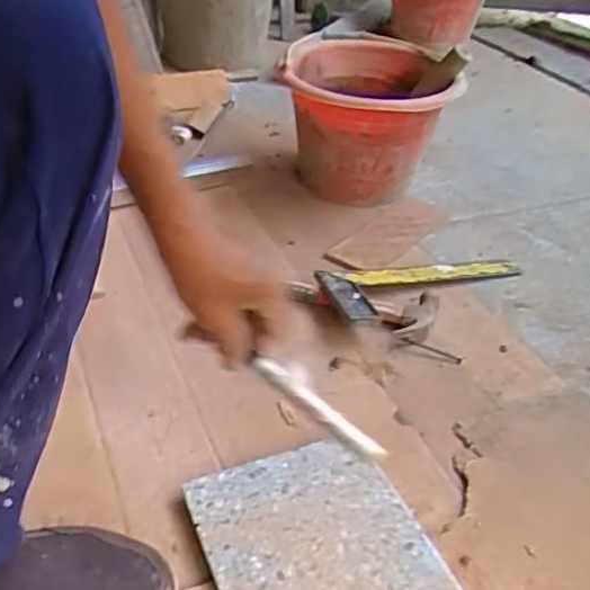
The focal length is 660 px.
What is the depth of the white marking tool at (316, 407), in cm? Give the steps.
Opposite edges: (255, 353), (384, 458)
Real span across the view ≈ 12.4 cm
Span in pixels = √((384 - 255)² + (458 - 353)²) = 166 px
Depth = focal length × real span / span in pixels = 660 × 12.4 / 166 = 49.3 cm
